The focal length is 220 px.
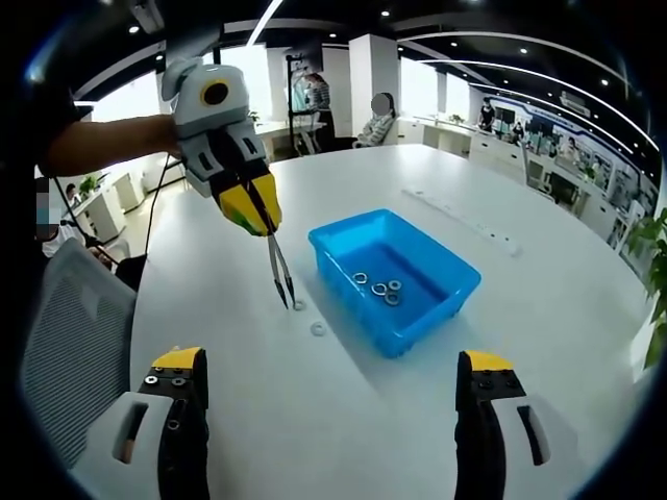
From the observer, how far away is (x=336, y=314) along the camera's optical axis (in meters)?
0.228

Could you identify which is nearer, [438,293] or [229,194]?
[229,194]

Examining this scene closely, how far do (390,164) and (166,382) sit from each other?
743 millimetres

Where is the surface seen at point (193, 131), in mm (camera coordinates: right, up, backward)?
(-132, 115, -150)

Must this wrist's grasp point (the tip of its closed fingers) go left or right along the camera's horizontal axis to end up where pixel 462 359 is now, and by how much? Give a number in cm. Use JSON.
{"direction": "right", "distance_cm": 6.3}

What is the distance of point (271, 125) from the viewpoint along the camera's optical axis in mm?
2428

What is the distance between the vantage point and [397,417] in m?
0.138

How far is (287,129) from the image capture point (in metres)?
1.891

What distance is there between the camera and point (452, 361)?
0.563ft

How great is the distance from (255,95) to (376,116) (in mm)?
2492

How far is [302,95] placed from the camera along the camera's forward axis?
150.1cm

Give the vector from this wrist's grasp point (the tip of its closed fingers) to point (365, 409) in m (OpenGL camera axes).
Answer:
(0.021, -0.065, -0.021)

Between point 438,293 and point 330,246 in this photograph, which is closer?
point 438,293

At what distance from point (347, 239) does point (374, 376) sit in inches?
6.85

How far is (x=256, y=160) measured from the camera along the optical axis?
174 mm

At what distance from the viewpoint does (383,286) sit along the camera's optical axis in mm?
251

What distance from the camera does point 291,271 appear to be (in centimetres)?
28.3

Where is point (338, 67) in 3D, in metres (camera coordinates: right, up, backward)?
(0.067, 3.656, -3.129)

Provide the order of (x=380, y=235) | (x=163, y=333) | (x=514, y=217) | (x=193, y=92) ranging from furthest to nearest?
1. (x=514, y=217)
2. (x=380, y=235)
3. (x=163, y=333)
4. (x=193, y=92)

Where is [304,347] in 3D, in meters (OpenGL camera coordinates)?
(-0.029, -0.089, -0.197)

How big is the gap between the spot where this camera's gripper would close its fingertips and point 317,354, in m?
0.075

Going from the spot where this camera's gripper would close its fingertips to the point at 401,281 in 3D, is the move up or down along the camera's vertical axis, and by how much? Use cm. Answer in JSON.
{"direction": "up", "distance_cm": 2.9}

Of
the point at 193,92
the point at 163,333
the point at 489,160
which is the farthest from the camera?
the point at 489,160

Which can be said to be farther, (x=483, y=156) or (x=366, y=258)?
(x=483, y=156)

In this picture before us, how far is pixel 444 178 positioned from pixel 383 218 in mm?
406

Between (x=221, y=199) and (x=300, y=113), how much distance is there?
185.6 centimetres

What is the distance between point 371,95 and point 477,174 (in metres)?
3.689
